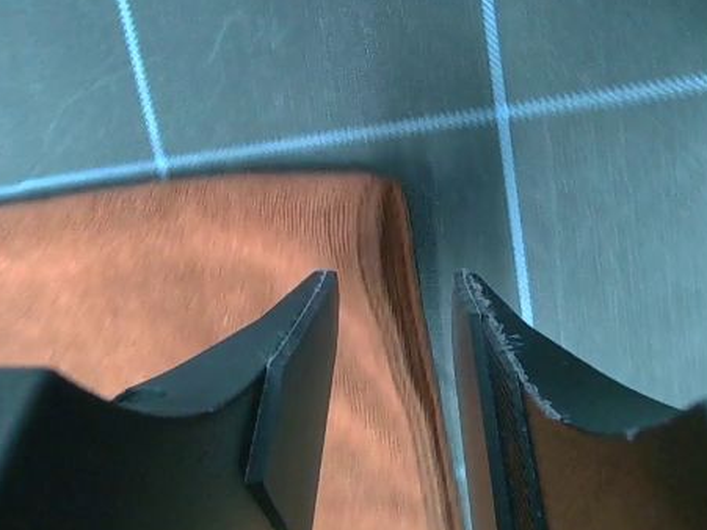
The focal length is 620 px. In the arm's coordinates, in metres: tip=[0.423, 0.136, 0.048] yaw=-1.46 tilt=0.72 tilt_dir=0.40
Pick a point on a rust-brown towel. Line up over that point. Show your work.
Rust-brown towel: at (104, 287)
Spot straight below the gripper: (416, 263)
Error right in the image ~ -0.104 m
Error up in the image ~ -0.015 m
Image right, in the arm's axes = (cos(yaw), sin(yaw)) = (cos(-1.46), sin(-1.46)) = (0.111, -0.994)
Image up, in the arm's axes = (-sin(yaw), cos(yaw)) = (0.994, 0.111)
Move = error right * image right + error up * image up = -0.104 * (0.111, -0.994) + (-0.015) * (0.994, 0.111) = (-0.026, 0.102) m
New position = tip + move = (0.423, 0.136) + (-0.026, 0.102) = (0.397, 0.238) m
Length of the move = sqrt((-0.026)**2 + 0.102**2) = 0.105 m
Lined up before moving (within 0.02 m)? 0.105 >= 0.02, so no
